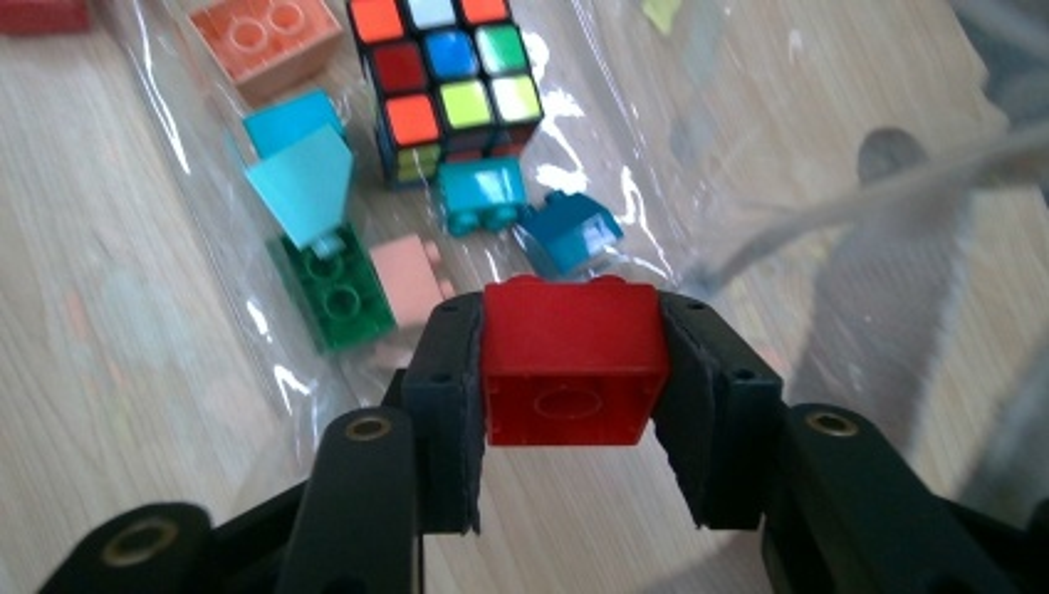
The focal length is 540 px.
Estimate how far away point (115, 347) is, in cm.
20.5
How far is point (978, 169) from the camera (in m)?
0.306
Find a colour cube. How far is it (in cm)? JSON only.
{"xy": [439, 45], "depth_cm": 18.3}
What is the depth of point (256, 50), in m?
0.205
